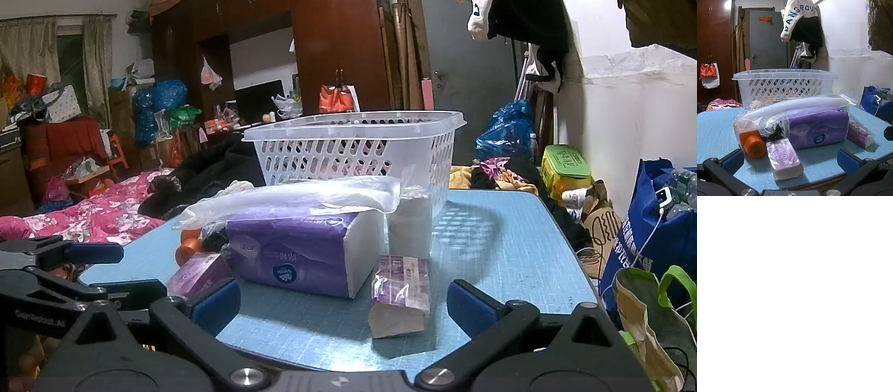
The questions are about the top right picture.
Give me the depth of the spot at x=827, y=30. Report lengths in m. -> 1.43 metres
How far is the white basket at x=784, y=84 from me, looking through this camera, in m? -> 0.37 metres
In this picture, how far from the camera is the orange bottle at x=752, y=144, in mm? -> 209 millimetres
